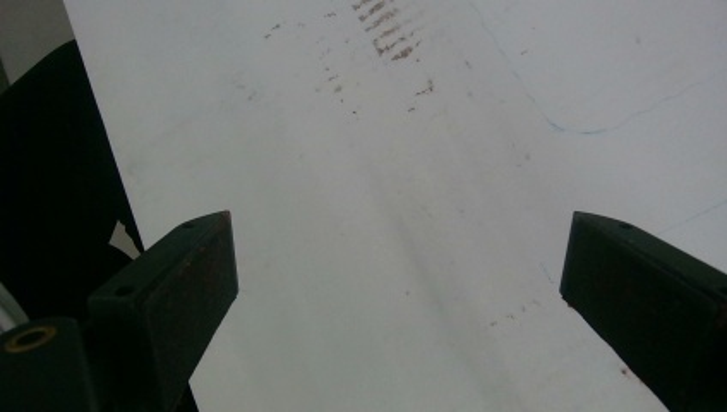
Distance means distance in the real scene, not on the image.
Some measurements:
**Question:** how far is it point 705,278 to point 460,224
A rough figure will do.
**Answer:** Approximately 18 cm.

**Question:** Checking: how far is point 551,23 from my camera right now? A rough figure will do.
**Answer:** Approximately 26 cm.

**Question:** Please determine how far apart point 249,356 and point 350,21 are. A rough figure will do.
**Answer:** Approximately 25 cm.

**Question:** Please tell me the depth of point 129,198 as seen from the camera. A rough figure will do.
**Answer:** Approximately 29 cm.

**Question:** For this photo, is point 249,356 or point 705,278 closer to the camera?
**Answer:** Point 705,278.

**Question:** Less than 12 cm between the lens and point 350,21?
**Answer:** Nope.

